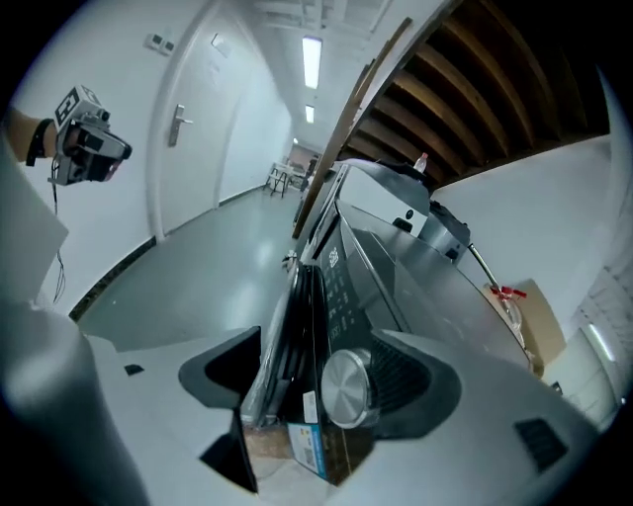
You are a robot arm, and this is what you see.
<question>Depth reading at the dial at pixel <346, 386>?</question>
<answer>roughly 8.7 cm</answer>
<question>whats closer to the camera the point at <367, 129> or the point at <279, 221></question>
<answer>the point at <367, 129></answer>
<question>Which is farther away in this picture, the point at <377, 201> or the point at <293, 260>?</question>
<answer>the point at <293, 260></answer>
<question>Depth estimate for the point at <342, 313>, please.</question>
<answer>roughly 15.3 cm</answer>
<question>Can you tell how far the point at <186, 224> is from the camera?</question>
<answer>roughly 126.1 cm</answer>
<question>Please give distance of the point at <377, 201> from the dial at pixel <346, 386>.</question>
<answer>roughly 68.4 cm</answer>
<question>Depth of the point at <295, 211> from the viewer?</question>
<answer>roughly 296.5 cm</answer>
<question>Estimate the distance that separates the point at <342, 313> and the point at <293, 260>.</question>
<answer>roughly 120.8 cm</answer>
